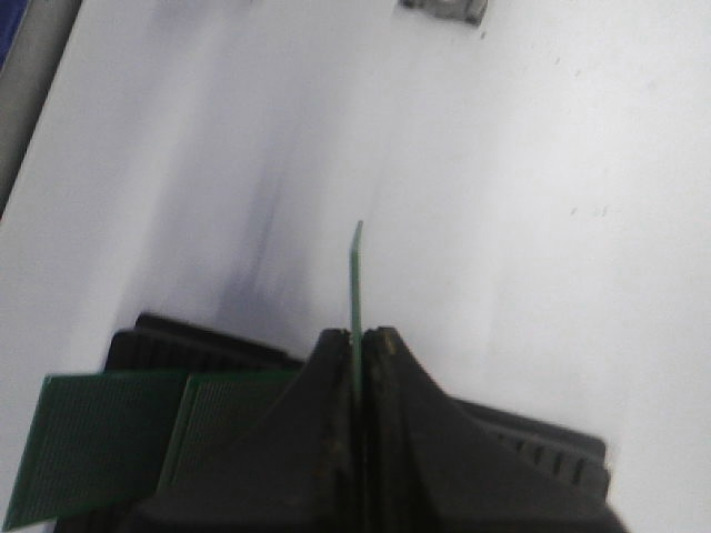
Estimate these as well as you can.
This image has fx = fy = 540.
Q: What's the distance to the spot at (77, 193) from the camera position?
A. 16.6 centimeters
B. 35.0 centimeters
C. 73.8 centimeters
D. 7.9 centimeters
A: B
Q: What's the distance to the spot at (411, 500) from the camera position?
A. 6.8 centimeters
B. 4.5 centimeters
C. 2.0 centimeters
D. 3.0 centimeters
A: A
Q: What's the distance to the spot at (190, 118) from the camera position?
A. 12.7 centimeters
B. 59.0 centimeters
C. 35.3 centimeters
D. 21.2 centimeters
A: C
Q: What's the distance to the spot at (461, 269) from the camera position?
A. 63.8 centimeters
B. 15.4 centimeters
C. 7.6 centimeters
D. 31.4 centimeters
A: D
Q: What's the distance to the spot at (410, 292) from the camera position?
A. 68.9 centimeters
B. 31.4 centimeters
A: B
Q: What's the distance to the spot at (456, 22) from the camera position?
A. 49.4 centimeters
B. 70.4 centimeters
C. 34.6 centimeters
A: C
